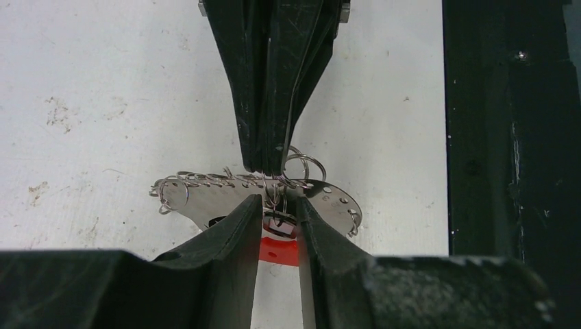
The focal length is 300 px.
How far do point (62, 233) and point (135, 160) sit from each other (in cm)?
8.0

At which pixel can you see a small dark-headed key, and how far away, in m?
(279,221), 0.160 m

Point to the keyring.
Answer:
(279, 199)

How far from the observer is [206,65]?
10.86 inches

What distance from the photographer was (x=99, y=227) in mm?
240

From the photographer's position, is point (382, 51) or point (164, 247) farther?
point (382, 51)

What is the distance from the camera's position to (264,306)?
9.19 inches

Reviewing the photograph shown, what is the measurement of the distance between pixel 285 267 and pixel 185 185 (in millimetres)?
110

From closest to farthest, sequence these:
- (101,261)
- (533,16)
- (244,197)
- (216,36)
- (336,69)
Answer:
(101,261) → (216,36) → (244,197) → (336,69) → (533,16)

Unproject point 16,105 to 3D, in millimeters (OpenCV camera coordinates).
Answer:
(-240, -55, 258)

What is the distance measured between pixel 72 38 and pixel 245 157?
259 millimetres

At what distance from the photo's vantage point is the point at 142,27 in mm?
282

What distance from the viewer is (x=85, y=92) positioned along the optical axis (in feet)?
0.87

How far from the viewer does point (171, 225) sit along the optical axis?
24.3cm

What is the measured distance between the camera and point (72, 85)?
26.5cm

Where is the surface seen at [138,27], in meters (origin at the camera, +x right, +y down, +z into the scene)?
(-0.144, -0.134, 0.281)

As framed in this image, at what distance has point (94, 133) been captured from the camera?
0.26m

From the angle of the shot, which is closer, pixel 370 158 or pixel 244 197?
pixel 244 197

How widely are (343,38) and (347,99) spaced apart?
64 millimetres
